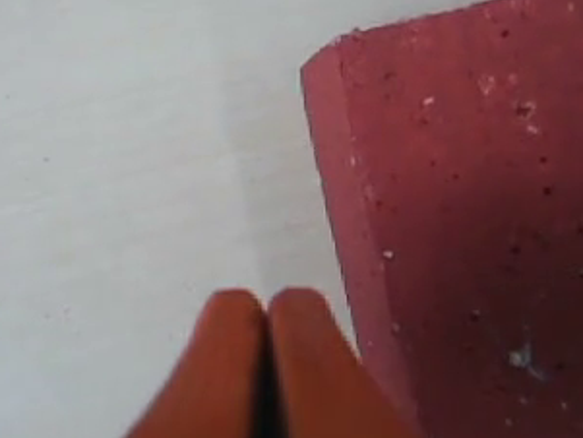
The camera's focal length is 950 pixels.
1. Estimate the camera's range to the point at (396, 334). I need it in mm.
About 176 millimeters
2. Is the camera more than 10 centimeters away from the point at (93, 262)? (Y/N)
Y
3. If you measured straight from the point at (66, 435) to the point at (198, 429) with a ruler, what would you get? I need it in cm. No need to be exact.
About 14 centimeters
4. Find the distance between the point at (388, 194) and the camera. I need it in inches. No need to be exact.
About 7 inches
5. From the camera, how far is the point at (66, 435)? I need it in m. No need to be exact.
About 0.22 meters
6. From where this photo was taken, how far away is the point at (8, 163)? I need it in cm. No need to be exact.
About 22 centimeters
